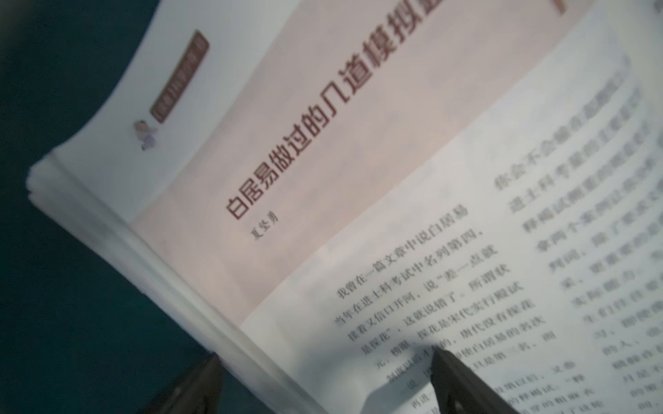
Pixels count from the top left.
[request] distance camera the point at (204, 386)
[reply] I'd say 7.8 cm.
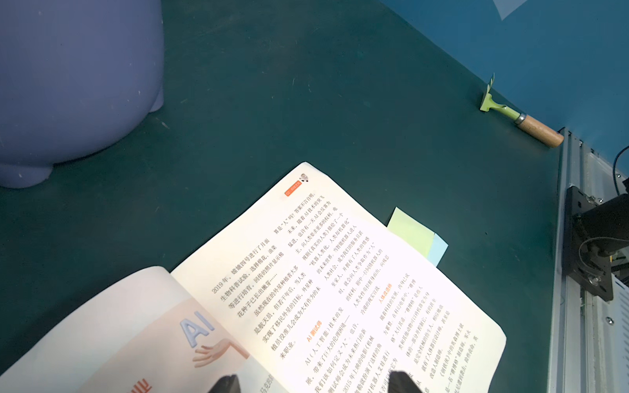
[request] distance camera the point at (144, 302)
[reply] I'd say 14.3 cm.
